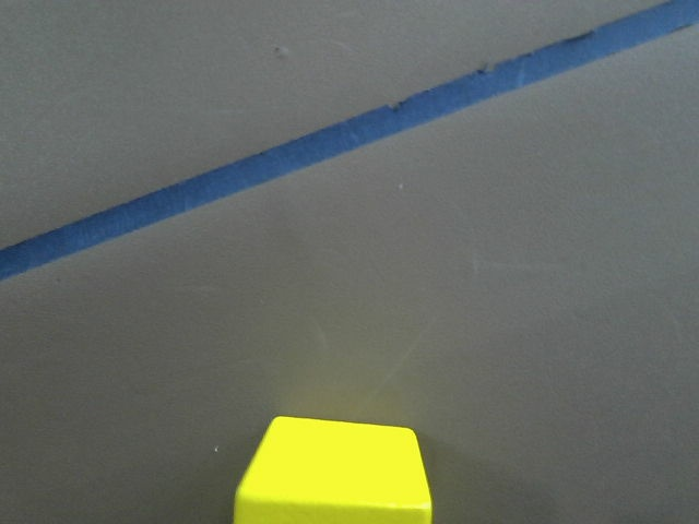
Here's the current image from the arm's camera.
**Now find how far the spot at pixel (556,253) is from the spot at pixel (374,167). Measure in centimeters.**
6.6 centimeters

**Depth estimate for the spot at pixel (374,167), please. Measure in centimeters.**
16.7 centimeters

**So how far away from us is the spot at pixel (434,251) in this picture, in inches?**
6.6 inches

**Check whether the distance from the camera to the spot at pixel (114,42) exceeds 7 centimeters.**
yes

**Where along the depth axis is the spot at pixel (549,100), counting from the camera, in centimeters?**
16.4 centimeters

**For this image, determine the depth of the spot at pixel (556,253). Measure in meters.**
0.167 meters

